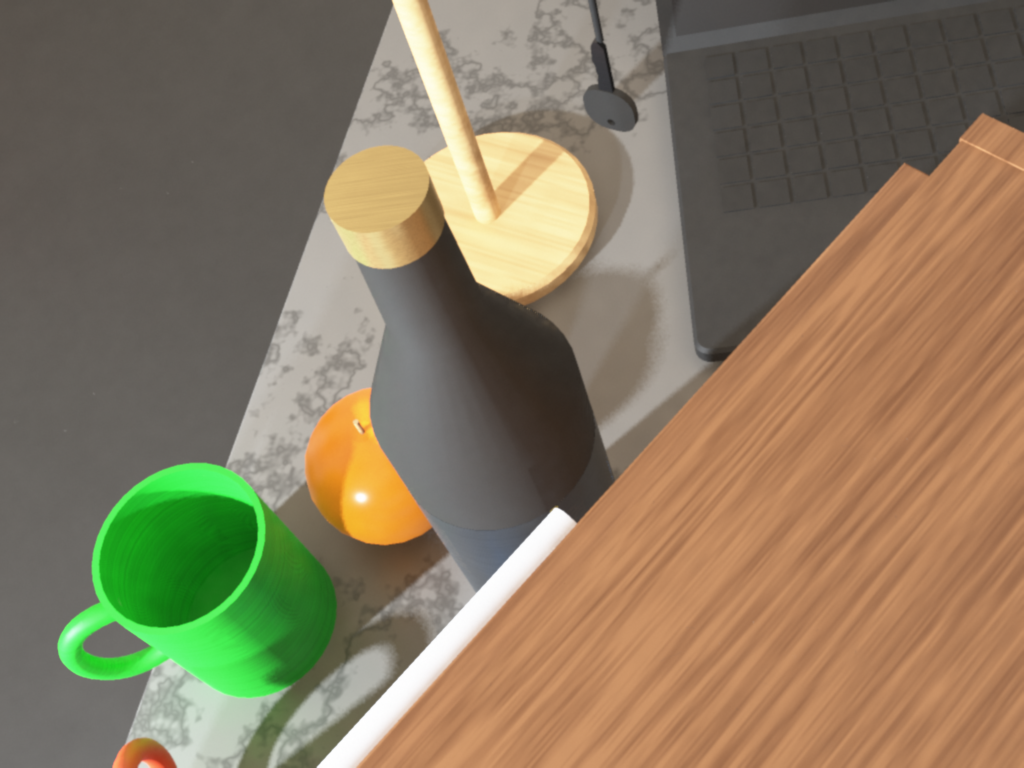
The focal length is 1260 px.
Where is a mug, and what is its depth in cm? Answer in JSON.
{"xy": [193, 570], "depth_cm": 62.4}
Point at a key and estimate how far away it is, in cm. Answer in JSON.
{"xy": [608, 98], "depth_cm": 55.6}
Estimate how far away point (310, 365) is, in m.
0.693
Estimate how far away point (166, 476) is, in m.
0.563
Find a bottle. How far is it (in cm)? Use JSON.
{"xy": [463, 374], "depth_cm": 39.7}
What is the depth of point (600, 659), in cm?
26.0
